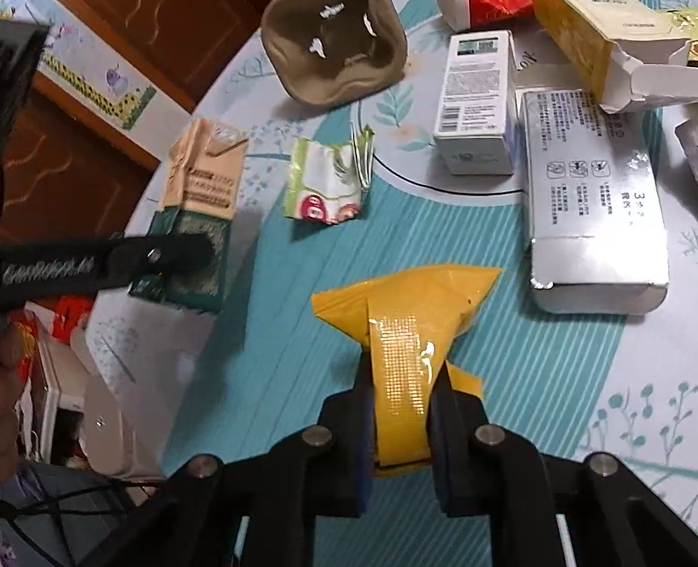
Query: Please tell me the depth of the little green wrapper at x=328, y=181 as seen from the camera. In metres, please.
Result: The little green wrapper at x=328, y=181 sits 0.224 metres from the camera.
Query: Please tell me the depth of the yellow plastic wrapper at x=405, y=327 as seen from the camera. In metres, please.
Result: The yellow plastic wrapper at x=405, y=327 sits 0.104 metres from the camera.
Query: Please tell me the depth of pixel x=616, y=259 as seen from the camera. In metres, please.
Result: Pixel x=616, y=259 sits 0.119 metres from the camera.
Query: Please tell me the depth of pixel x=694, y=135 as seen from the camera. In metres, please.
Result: Pixel x=694, y=135 sits 0.102 metres from the camera.
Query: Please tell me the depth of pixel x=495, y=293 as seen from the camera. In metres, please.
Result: Pixel x=495, y=293 sits 0.161 metres from the camera.
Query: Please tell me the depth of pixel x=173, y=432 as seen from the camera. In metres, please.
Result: Pixel x=173, y=432 sits 0.241 metres from the camera.
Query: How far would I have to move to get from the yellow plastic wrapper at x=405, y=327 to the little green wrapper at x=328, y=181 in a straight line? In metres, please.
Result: Going straight from the yellow plastic wrapper at x=405, y=327 to the little green wrapper at x=328, y=181 covers 0.144 metres.
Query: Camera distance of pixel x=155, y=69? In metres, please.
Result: The distance between the lens and pixel x=155, y=69 is 1.434 metres.
